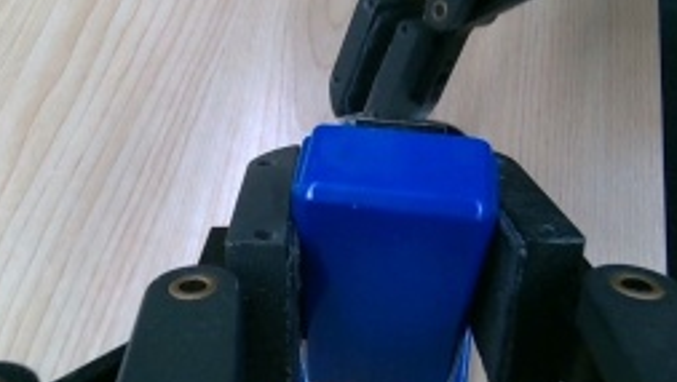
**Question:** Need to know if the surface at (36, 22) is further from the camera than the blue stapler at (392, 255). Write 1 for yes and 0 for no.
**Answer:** 1

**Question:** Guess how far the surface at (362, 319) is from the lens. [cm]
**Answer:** about 8.1 cm

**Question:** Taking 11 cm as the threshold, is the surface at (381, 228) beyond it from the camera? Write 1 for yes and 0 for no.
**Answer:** 0

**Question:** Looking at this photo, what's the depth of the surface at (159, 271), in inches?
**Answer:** about 8.0 in

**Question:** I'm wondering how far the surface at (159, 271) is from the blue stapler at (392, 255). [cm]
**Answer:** about 14.9 cm

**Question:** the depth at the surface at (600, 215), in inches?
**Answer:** about 7.9 in

